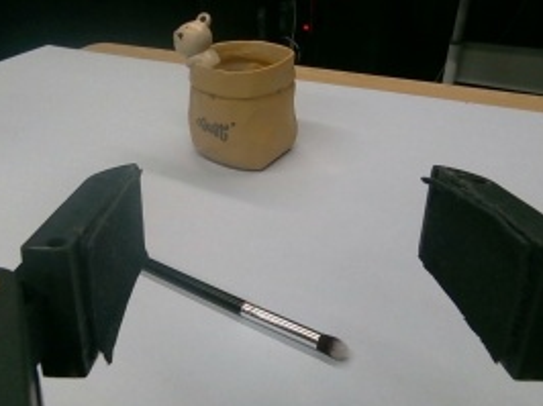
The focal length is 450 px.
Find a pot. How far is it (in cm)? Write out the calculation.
Position in the image: (241, 105)
Endpoints: (190, 106), (292, 106)
Size in the image = 292 - 190 = 102 px
Actual size ≈ 7.5 cm
Depth = focal length · actual size / size in the image = 450 · 7.5 / 102 = 33.1 cm
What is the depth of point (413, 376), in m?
0.18
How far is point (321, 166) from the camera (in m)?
0.33
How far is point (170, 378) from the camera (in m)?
0.19
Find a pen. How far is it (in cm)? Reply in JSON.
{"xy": [252, 313], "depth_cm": 21.7}
